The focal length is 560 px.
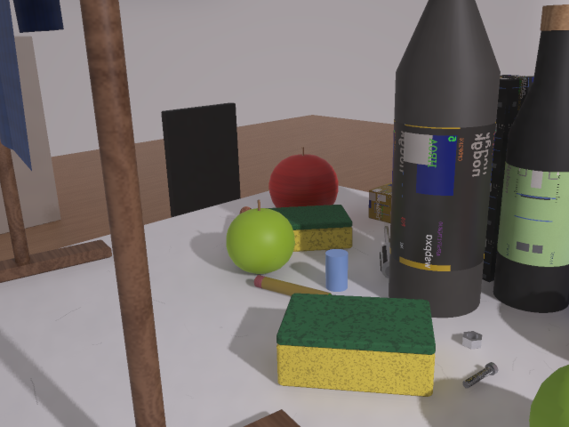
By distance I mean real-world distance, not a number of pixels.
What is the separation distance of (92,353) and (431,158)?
11.06 inches

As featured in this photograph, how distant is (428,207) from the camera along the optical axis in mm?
411

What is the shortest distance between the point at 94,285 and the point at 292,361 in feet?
0.80

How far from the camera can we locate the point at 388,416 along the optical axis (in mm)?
325

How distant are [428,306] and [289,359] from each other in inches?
4.06

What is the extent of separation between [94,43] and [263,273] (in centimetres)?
34.3

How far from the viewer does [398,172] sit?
1.394 ft

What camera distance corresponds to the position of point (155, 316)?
1.486ft

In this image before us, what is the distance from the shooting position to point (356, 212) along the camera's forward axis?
0.70 m

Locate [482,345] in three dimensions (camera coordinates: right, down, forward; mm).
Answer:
(142, 95, 394)

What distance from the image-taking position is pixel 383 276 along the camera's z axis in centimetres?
51.3

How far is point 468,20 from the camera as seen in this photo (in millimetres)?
382

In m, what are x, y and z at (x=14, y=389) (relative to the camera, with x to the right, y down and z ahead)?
(-0.174, 0.113, 0.365)

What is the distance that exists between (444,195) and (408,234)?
0.141 ft

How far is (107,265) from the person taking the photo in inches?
21.93

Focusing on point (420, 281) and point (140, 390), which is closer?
point (140, 390)

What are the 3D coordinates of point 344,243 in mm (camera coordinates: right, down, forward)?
(63, 31, 577)

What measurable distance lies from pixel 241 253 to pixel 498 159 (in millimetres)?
236

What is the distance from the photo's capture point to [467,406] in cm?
33.1
